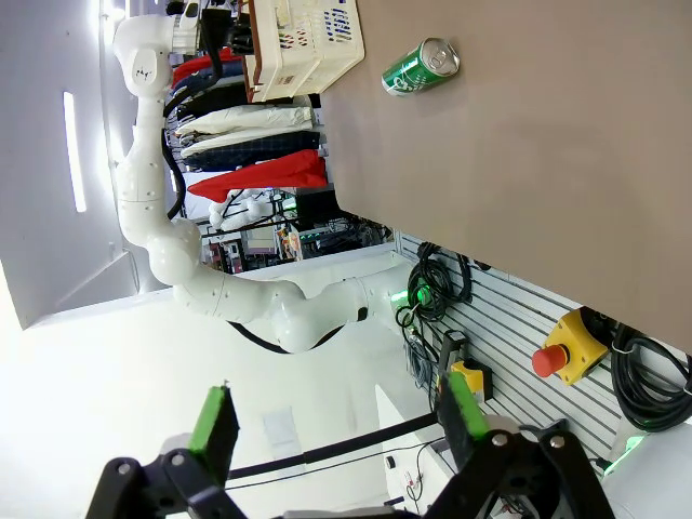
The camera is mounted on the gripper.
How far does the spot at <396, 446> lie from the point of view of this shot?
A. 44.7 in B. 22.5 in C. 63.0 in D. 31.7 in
A
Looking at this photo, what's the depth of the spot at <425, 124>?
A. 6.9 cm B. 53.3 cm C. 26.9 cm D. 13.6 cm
B
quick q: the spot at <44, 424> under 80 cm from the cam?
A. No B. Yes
A
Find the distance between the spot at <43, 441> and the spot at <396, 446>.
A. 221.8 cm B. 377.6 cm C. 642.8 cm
A
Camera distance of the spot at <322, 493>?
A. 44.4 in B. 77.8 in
B
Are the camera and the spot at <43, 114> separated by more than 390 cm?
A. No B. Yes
A
